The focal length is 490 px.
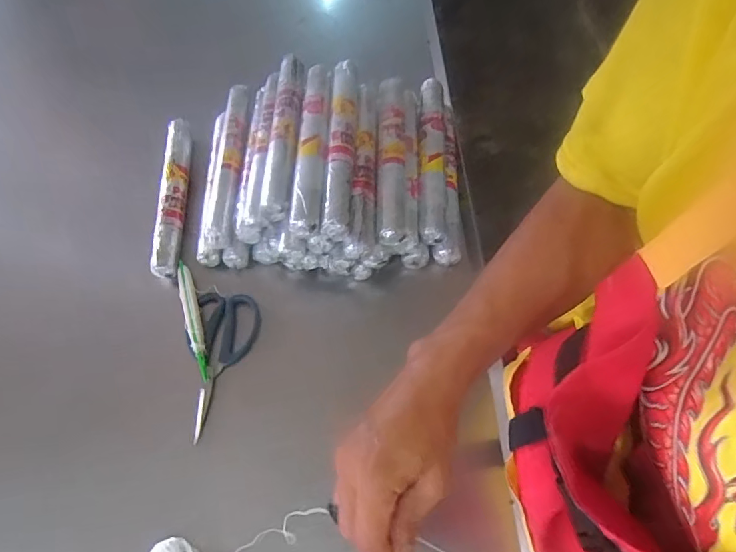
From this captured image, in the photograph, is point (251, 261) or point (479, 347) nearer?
point (479, 347)

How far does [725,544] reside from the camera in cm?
25.3

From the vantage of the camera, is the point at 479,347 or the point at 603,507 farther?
the point at 479,347

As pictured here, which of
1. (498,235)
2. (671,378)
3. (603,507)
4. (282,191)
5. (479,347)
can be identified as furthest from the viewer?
(498,235)

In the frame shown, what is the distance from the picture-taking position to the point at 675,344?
1.023 ft

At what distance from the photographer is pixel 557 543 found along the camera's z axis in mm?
435

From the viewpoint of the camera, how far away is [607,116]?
35.7cm

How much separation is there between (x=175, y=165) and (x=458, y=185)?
0.419 m

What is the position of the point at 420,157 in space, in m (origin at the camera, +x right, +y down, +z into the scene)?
(0.072, -0.166, 0.697)

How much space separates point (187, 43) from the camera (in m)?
0.990

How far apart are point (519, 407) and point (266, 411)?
1.020 feet

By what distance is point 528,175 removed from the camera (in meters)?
2.051

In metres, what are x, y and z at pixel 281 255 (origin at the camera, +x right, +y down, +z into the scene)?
(-0.105, -0.025, 0.581)

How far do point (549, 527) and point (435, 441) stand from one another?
18.3 cm

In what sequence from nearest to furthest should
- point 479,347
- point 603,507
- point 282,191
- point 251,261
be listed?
point 603,507 → point 479,347 → point 282,191 → point 251,261

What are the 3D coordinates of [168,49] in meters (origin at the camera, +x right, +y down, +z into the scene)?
(-0.414, -0.468, 0.973)

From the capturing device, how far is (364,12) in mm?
1093

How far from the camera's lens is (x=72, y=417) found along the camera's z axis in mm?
640

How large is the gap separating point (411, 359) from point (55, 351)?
21.48 inches

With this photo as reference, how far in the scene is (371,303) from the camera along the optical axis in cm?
72.1

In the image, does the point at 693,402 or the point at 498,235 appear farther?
the point at 498,235

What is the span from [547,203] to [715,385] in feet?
0.606

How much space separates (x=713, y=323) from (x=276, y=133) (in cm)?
51.3
